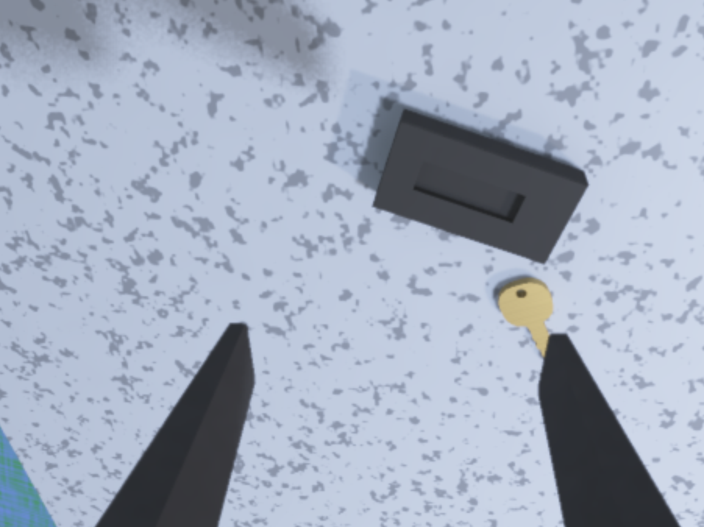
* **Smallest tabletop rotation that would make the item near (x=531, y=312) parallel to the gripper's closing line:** 65°
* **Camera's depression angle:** 56°
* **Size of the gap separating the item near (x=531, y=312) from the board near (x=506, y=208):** 0.013 m
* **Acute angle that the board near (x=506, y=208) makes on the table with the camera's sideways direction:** 15°
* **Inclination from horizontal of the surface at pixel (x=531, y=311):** 0°
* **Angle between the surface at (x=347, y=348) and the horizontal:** 0°
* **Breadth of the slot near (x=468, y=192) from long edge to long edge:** 0.010 m
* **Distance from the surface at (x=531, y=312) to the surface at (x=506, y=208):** 0.047 m
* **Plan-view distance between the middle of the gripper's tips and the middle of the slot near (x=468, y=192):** 0.014 m
